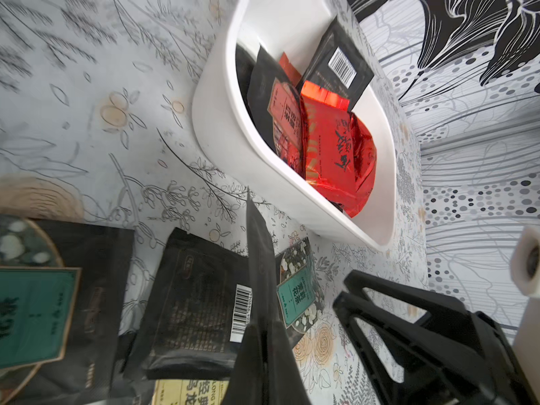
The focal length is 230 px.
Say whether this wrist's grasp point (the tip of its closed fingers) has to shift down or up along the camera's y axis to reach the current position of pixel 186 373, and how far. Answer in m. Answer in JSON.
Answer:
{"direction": "down", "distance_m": 0.042}

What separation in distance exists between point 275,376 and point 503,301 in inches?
30.69

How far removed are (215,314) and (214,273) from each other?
0.024 metres

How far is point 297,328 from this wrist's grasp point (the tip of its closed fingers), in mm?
140

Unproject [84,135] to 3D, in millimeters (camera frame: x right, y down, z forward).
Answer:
(-99, -33, 117)

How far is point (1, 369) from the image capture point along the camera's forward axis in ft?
0.279

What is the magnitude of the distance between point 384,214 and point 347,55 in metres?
0.164

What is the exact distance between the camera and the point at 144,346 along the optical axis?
0.119m

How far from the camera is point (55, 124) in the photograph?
109 millimetres

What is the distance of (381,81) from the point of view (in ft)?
1.680

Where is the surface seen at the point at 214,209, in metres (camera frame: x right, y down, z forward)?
(-0.042, 0.005, 0.170)

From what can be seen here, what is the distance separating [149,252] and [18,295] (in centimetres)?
5.5

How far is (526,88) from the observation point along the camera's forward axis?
21.84 inches

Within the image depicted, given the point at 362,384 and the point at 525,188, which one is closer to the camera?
the point at 362,384

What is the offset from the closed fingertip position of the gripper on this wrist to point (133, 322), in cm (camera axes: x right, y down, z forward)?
(-7.3, 1.2, 2.9)

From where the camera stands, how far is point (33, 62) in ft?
0.348

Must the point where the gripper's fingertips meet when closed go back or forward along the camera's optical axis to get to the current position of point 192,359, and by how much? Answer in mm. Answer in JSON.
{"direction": "forward", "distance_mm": 38}

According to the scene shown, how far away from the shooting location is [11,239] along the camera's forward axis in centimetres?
9.1

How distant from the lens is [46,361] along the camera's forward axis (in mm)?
94

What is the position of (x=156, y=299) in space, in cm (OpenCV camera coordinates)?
(-6.7, 5.3, 13.0)

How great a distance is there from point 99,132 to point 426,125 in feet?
2.651

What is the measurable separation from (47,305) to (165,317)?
0.177 ft

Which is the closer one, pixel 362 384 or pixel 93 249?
pixel 93 249

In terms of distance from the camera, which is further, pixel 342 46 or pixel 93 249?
pixel 342 46

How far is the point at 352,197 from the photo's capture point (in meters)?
0.206

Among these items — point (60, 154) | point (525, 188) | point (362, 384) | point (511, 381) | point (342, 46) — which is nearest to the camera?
point (60, 154)

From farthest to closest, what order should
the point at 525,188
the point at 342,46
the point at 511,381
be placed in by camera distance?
the point at 525,188
the point at 342,46
the point at 511,381
